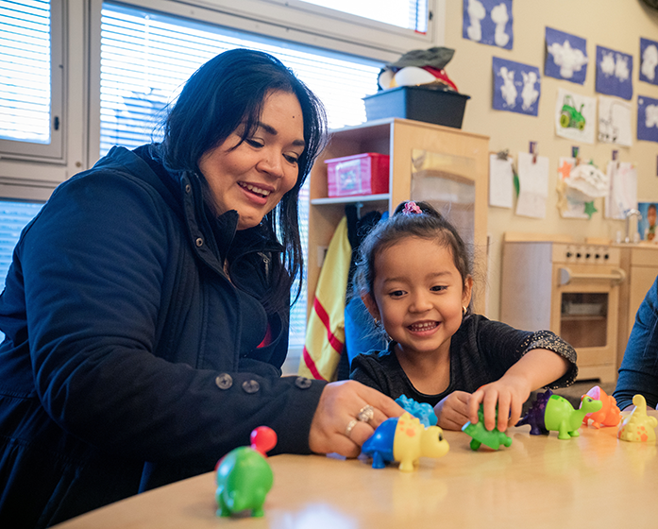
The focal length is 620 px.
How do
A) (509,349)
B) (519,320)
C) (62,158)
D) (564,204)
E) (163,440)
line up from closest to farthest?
(163,440) < (509,349) < (62,158) < (519,320) < (564,204)

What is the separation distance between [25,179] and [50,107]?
0.30 m

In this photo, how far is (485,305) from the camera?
129 inches

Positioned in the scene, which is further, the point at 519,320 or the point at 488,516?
the point at 519,320

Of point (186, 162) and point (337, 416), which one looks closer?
point (337, 416)

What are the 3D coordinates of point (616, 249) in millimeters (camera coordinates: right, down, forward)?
(1473, -75, 3189)

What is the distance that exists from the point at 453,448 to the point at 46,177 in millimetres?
2076

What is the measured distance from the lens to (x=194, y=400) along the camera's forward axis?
26.6 inches

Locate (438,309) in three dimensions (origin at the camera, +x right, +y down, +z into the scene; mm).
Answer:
(212, 87, 1209)

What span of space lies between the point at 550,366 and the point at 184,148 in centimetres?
71

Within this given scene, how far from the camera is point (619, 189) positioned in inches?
159

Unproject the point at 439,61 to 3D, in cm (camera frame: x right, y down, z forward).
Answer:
(49, -89, 275)

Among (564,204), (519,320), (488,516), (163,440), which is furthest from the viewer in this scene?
(564,204)

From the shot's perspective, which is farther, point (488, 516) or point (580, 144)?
point (580, 144)

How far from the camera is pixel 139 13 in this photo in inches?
101

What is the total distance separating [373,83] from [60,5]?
4.98 ft

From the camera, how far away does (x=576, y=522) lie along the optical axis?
0.52 m

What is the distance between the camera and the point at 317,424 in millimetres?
710

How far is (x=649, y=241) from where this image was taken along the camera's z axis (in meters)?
3.79

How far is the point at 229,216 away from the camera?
102 centimetres

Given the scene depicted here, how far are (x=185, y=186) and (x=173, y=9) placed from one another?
6.53 feet

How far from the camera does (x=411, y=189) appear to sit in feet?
8.24

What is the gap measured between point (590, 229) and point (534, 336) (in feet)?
10.1
